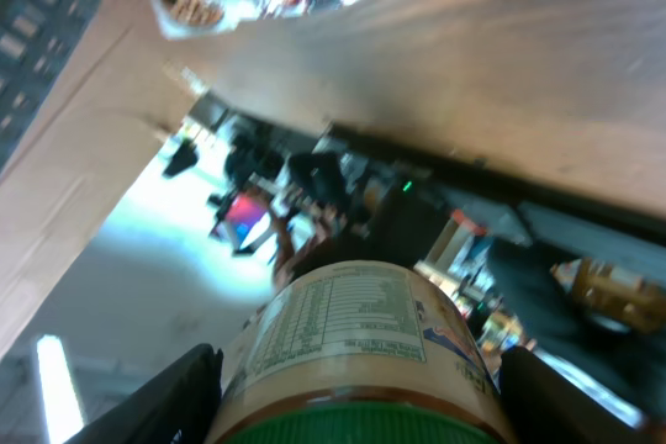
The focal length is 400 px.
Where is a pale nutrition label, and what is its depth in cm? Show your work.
Location: (348, 312)
Edges: (267, 329), (415, 310)
Apparent size = sqrt((415 - 267)^2 + (329 - 310)^2) = 149 px
Physical size: about 3.3 cm
Depth = focal length * physical size / apparent size = 400 * 3.3 / 149 = 8.9 cm
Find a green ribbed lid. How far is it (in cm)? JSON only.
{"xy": [357, 421], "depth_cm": 6.1}
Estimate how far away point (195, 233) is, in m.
4.91
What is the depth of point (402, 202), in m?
0.35
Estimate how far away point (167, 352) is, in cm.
520.5
